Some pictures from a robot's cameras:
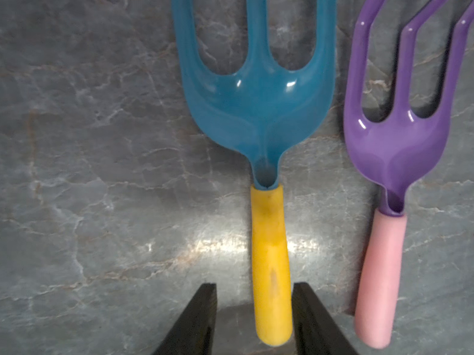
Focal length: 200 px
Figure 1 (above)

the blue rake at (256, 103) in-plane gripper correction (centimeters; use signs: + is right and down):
[+0.3, -7.3]
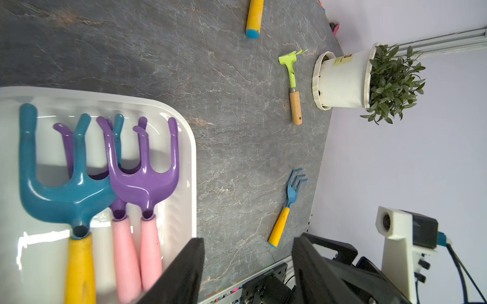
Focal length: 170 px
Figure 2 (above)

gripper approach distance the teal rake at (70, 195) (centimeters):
6.4
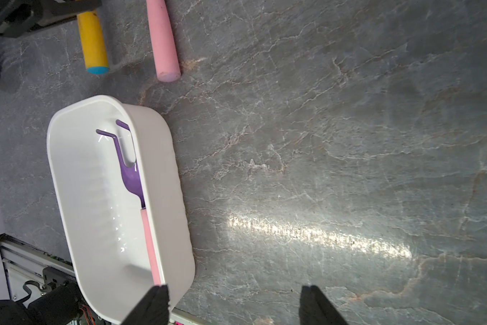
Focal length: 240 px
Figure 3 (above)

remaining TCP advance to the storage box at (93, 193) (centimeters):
21.8
